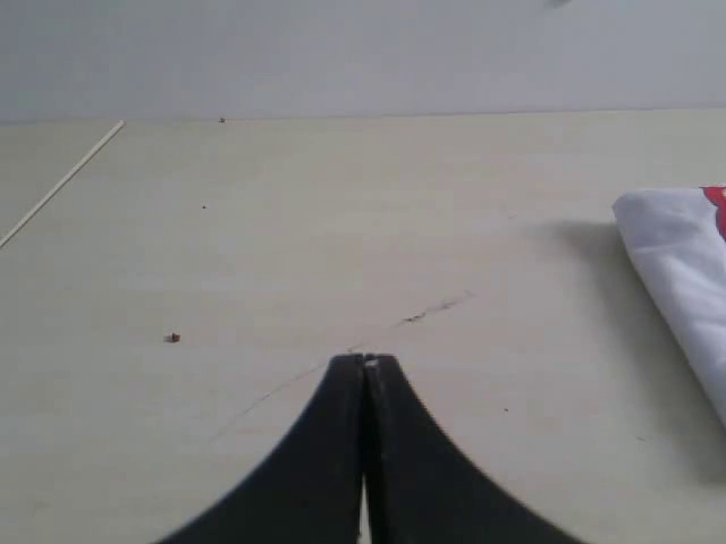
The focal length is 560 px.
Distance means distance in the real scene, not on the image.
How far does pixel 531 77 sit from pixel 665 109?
0.514 feet

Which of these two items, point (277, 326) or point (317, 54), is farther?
point (317, 54)

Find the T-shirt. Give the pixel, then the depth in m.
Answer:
[681,261], 0.377 m

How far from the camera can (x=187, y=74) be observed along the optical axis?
0.66 metres

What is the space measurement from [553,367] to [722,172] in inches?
12.28

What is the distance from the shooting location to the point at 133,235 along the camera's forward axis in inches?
19.30

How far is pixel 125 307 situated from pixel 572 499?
1.041 feet

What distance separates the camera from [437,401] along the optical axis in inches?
12.79

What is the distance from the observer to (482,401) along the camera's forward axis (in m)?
0.32

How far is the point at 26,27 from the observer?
0.64 meters

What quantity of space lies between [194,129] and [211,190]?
160mm

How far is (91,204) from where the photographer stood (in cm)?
53.9

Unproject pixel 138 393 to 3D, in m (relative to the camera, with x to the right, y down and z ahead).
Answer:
(-0.136, 0.090, 0.345)

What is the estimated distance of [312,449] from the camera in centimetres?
8.0

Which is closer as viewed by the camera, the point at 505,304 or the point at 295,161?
the point at 505,304

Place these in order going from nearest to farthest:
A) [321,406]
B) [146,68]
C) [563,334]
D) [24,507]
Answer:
[321,406]
[24,507]
[563,334]
[146,68]

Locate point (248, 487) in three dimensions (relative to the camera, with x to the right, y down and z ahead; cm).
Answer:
(-1.4, 3.0, 7.0)

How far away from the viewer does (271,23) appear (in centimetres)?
61.9
